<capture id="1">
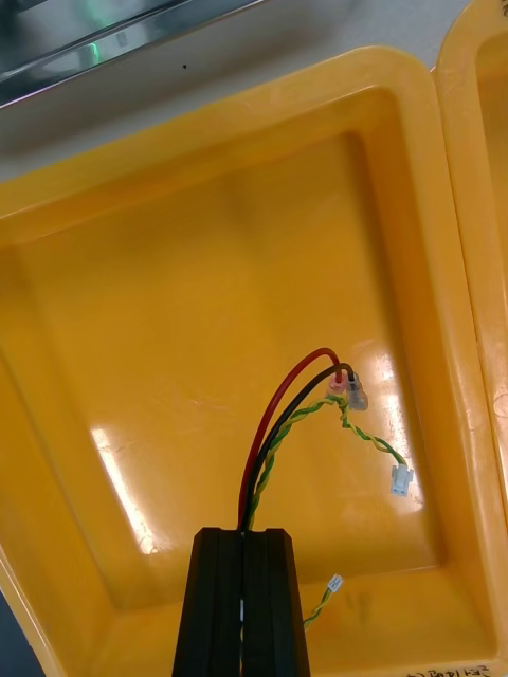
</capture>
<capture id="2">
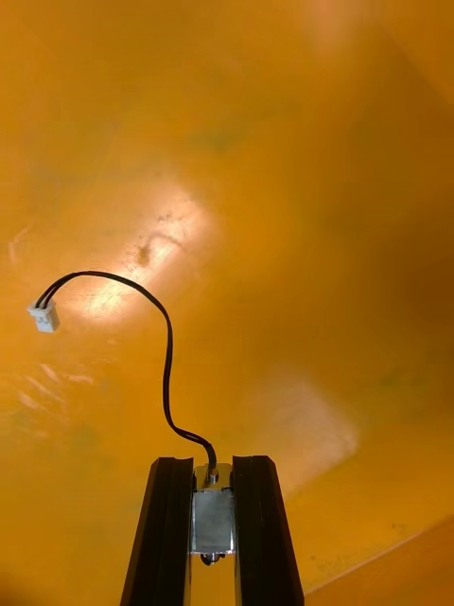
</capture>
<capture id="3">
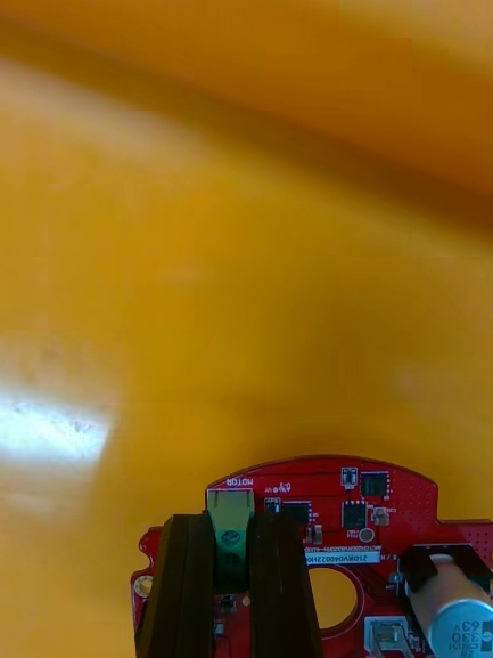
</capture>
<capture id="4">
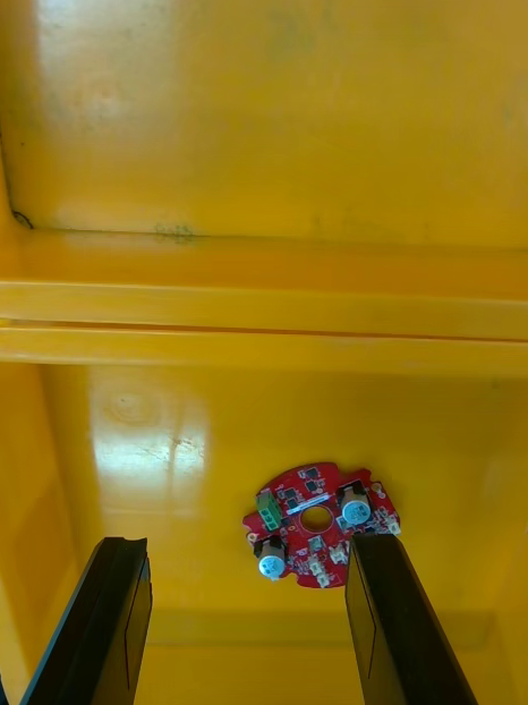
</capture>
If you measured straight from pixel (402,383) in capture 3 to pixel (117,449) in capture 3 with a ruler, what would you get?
roughly 8.8 cm

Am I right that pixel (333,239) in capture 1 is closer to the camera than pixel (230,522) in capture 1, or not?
yes

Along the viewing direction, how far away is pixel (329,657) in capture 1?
roughly 27.4 cm

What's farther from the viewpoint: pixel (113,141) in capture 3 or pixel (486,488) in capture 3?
pixel (486,488) in capture 3

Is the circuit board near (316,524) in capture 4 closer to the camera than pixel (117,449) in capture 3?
no

